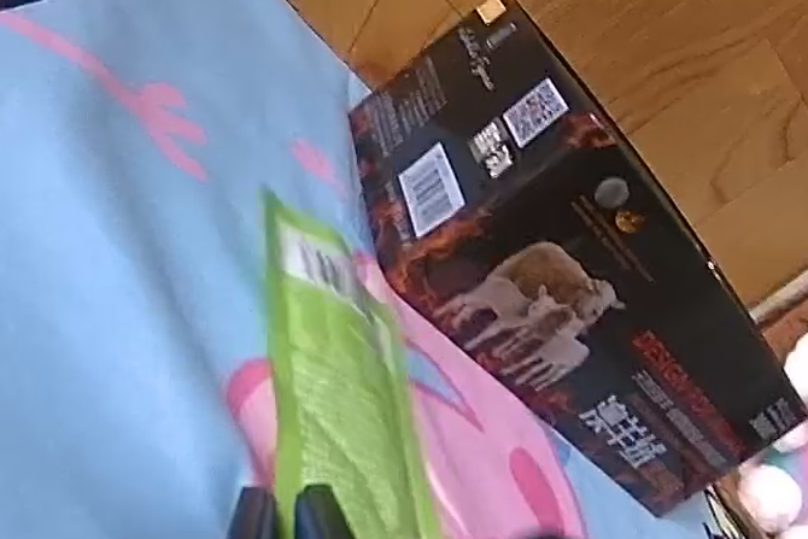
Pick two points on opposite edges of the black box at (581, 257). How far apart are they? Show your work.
Actual size ≈ 8.3 cm
Endpoints: (461, 347), (666, 194)
Size in pixels = √((666 - 461)² + (347 - 194)²) = 256 px
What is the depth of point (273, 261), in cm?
22.4
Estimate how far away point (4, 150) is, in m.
0.163
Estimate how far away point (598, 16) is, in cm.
46.0
